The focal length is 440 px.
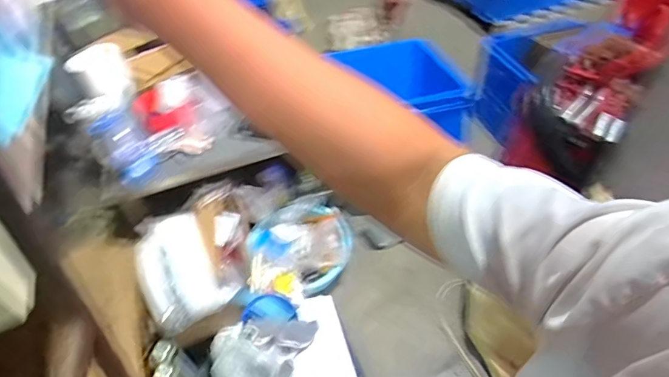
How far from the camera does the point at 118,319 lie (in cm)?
139.5

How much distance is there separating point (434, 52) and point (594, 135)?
912 mm

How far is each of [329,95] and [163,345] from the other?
1.204m

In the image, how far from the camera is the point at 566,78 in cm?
124.8

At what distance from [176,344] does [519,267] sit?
1256 millimetres

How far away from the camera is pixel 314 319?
1.394 meters

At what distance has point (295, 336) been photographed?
49.93 inches

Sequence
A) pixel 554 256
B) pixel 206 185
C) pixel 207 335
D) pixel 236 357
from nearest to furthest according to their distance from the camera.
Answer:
pixel 554 256
pixel 236 357
pixel 207 335
pixel 206 185

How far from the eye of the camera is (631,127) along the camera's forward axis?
3.865ft

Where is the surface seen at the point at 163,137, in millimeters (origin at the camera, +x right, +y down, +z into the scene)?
(-540, -161, 1389)

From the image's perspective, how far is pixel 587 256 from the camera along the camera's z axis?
21.5 cm

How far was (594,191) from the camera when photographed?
1067 millimetres

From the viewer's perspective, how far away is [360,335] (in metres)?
1.405

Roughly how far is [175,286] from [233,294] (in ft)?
0.563

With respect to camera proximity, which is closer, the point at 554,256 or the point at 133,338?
the point at 554,256

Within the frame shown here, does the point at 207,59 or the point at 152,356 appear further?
the point at 152,356

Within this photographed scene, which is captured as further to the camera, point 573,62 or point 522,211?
point 573,62

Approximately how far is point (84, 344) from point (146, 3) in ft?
1.252

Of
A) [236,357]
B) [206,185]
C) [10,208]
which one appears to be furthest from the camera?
[206,185]

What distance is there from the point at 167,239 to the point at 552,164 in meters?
1.194

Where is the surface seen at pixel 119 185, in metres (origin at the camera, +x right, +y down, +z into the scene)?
(-0.665, -0.010, 1.363)

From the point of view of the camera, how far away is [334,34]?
2437mm

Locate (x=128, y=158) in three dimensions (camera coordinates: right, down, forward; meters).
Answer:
(-0.641, -0.093, 1.373)
